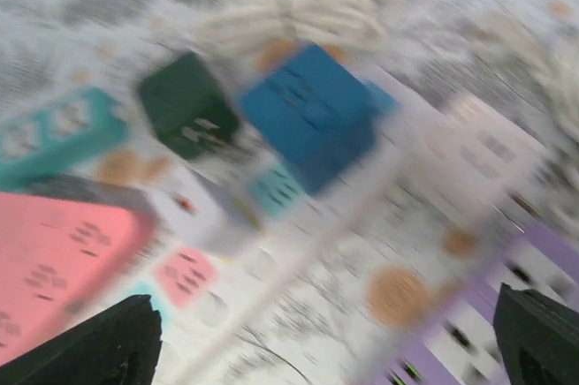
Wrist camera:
> From the purple power strip, is the gripper toward the left or right edge of the image?
left
> Given that the purple power strip won't move, must the green cube socket go left or right to reach it?
right
> Given the green cube socket, is the purple power strip down or up from it in the picture?
down
